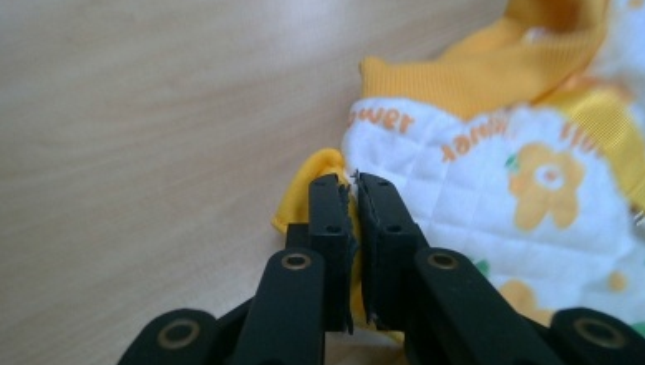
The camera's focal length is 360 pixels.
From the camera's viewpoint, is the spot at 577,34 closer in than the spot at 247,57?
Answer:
yes
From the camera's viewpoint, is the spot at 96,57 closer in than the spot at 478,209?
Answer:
no
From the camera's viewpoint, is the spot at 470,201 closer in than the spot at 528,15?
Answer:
yes
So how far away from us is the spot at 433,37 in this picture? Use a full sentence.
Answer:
The spot at 433,37 appears at a camera distance of 169 millimeters.
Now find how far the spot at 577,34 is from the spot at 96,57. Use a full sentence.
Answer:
The spot at 577,34 lies at a distance from the spot at 96,57 of about 184 millimeters.
